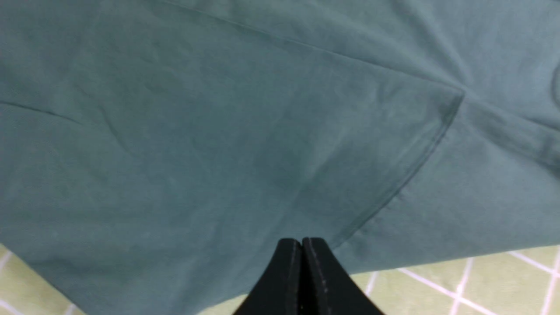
lens-to-surface at (454,153) distance ... 0.254m
lens-to-surface at (472,43) distance ... 0.279m
lens-to-surface at (416,179) distance ... 0.247m
lens-to-surface at (474,260) distance ... 0.235m
lens-to-surface at (94,66) distance ... 0.260m
lens-to-surface at (166,92) distance ... 0.257m
depth of the surface at (351,189) ... 0.244m
estimated 3D distance, the surface at (416,179) to the surface at (351,189) ... 0.041m
